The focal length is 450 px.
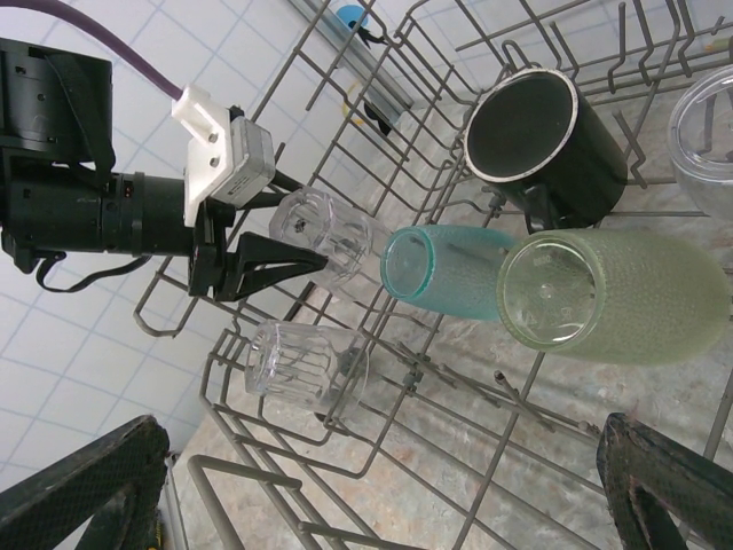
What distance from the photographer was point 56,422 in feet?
2.17

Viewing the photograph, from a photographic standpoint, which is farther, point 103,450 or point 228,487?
point 228,487

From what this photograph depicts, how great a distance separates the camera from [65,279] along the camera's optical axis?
2.059 feet

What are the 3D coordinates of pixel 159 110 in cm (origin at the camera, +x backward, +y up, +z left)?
(-64.2, 23.8, 30.5)

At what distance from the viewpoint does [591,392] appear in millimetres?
309

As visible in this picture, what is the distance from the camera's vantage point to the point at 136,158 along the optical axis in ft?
2.11

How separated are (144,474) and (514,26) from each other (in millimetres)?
550

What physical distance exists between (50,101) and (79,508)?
0.27 meters

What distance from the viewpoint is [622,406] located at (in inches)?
11.46

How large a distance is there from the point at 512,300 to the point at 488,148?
0.13 metres

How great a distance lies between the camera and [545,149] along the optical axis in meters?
0.27

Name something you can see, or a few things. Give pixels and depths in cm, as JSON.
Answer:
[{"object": "black mug", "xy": [544, 142], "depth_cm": 26.9}, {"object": "green cup", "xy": [613, 296], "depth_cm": 18.4}]

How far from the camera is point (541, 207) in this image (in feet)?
0.91

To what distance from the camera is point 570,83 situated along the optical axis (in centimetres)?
26.7

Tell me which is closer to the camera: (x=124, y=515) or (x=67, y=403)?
(x=124, y=515)

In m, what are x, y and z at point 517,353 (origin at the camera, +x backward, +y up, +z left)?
(-0.367, -0.064, -0.120)

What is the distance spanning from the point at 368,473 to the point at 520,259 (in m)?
0.29

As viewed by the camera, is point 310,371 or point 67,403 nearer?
point 310,371
